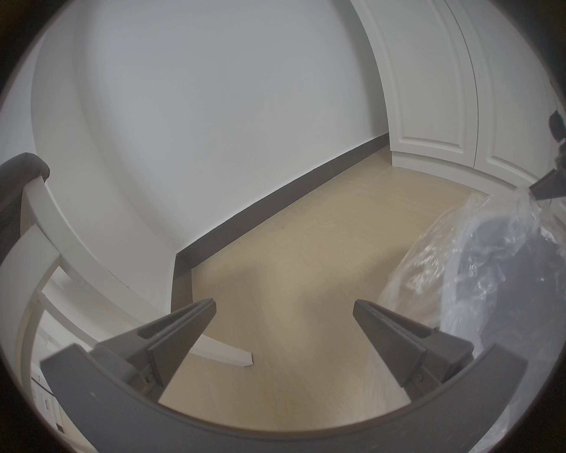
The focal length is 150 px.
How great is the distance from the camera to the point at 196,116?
14.72 inches

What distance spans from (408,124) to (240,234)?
869mm

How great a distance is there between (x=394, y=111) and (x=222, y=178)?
2.551 ft

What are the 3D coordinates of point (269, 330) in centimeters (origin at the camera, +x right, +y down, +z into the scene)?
(-2.9, 23.0, 29.9)

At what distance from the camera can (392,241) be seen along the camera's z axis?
358 mm

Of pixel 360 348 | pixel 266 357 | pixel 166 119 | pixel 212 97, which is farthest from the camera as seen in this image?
pixel 212 97

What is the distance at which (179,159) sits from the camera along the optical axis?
0.40 m

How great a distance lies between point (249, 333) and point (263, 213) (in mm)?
449

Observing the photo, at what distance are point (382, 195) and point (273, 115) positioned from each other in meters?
0.51

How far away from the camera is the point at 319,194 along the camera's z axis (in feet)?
2.21

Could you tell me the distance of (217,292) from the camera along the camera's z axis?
0.43 m

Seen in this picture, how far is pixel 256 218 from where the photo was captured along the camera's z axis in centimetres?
62.5

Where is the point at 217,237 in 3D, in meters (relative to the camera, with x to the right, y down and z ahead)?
(-0.253, 0.042, 0.570)

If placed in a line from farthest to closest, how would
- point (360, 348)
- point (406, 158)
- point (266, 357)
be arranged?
1. point (406, 158)
2. point (266, 357)
3. point (360, 348)

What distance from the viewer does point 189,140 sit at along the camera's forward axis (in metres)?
0.40

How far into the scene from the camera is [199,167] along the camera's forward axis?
44.6 cm

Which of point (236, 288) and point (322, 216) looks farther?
point (322, 216)

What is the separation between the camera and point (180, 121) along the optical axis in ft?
1.17

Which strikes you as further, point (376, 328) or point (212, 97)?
point (212, 97)

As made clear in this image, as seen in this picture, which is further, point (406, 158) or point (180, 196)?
point (406, 158)

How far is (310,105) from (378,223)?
54.6cm

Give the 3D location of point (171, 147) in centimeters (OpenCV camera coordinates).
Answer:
(-34.5, -24.6, 37.6)

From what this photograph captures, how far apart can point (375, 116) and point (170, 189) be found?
1164 millimetres
